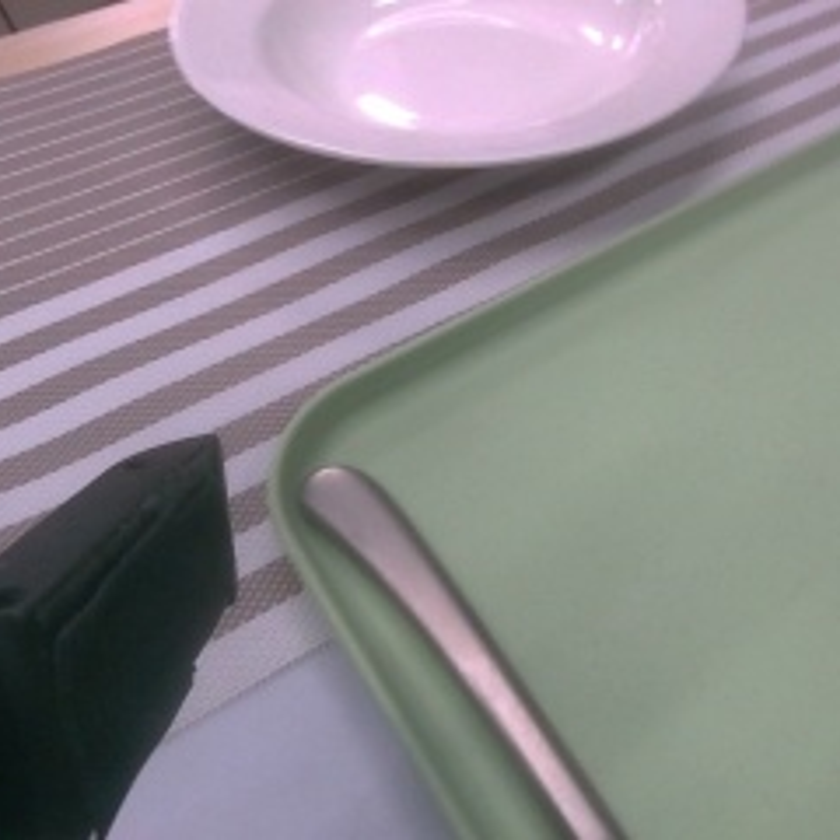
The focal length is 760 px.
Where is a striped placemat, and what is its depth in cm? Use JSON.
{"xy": [155, 271], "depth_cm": 24.5}
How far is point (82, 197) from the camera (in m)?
0.270
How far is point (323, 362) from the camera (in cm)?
22.2
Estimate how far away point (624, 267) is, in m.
0.235
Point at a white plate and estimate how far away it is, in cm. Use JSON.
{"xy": [418, 82], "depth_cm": 30.2}
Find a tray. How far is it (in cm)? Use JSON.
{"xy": [631, 442], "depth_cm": 20.1}
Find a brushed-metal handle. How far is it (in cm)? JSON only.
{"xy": [344, 498], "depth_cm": 18.9}
